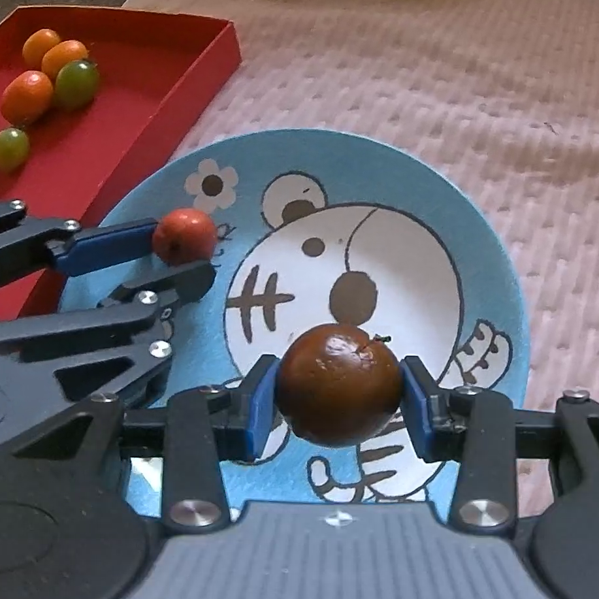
**Question:** Would shifting the dark brown fruit located at (339, 393) to the left, in the camera's view, reduce its clearance from the red fruit located at (183, 234)?
**Answer:** yes

**Question:** Moving from the dark brown fruit located at (339, 393) to the red fruit located at (183, 234), does the horizontal pixel coordinate increase?
**Answer:** no

**Question:** Hooking the plate located at (486, 249) and towing it rightward across the picture would take it which way, toward the centre or away from the centre?
**Answer:** away from the centre

**Question:** With scissors working up from the picture's bottom, which of the dark brown fruit located at (339, 393) or the red fruit located at (183, 234) do they reach first?
**Answer:** the dark brown fruit

**Question:** Dragging both straight at the camera, does the dark brown fruit located at (339, 393) reach it after the red fruit located at (183, 234)?
**Answer:** no

**Question:** Which has less clearance from the photo's bottom edge, the dark brown fruit located at (339, 393) or the red fruit located at (183, 234)?
**Answer:** the dark brown fruit

